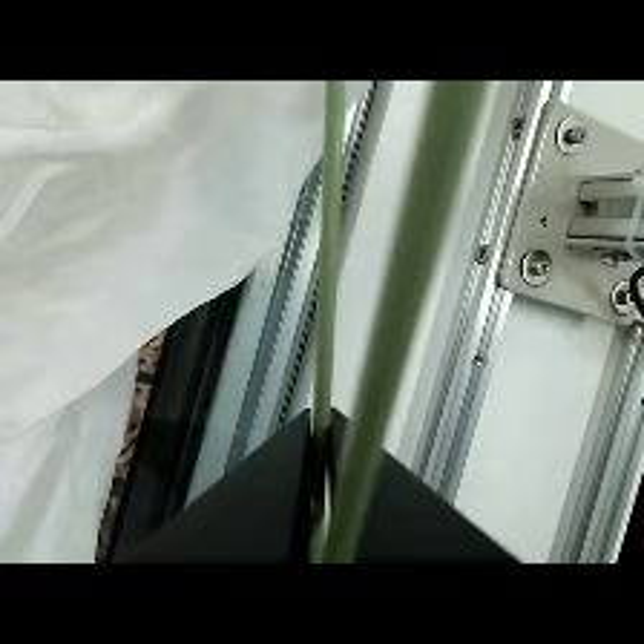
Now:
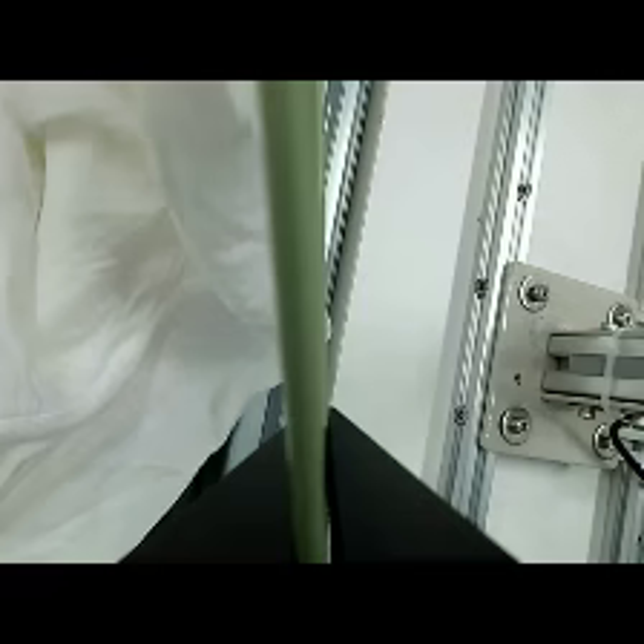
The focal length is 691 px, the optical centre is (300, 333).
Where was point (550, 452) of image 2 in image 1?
[567, 301]
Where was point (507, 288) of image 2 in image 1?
[544, 128]
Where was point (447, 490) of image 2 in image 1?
[459, 330]
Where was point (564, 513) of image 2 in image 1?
[573, 368]
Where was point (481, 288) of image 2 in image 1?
[518, 127]
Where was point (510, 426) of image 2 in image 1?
[530, 268]
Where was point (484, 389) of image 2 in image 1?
[508, 229]
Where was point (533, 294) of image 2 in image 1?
[570, 136]
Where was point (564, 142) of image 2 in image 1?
out of view
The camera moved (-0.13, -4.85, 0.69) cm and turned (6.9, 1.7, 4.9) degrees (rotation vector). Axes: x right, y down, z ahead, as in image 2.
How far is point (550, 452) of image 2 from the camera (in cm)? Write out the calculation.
Same point in image 1: (567, 301)
Lens distortion: small
Corrected for the turn = (567, 301) rotated by (-6.9, -1.7, -4.9) degrees = (544, 363)
Disparity in y = 363 - 452 = -89 px
Pixels from centre = 363 - 333 = 30 px
Depth = (focal length · move down - pixels from centre · move ahead) / disparity = (691 · (-4.85) - 30 · 0.69) / (-89) = (-3351.35 - 20.7) / (-89) = -3372.05 / (-89) = 37.9 cm
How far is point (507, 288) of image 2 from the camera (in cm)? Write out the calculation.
Same point in image 1: (544, 128)
Lens distortion: small
Corrected for the turn = (544, 128) rotated by (-6.9, -1.7, -4.9) degrees = (500, 199)
Disparity in y = 199 - 288 = -89 px
Pixels from centre = 199 - 333 = -134 px
Depth = (focal length · move down - pixels from centre · move ahead) / disparity = (691 · (-4.85) - (-134) · 0.69) / (-89) = (-3351.35 - (-92.46)) / (-89) = -3258.89 / (-89) = 36.6 cm
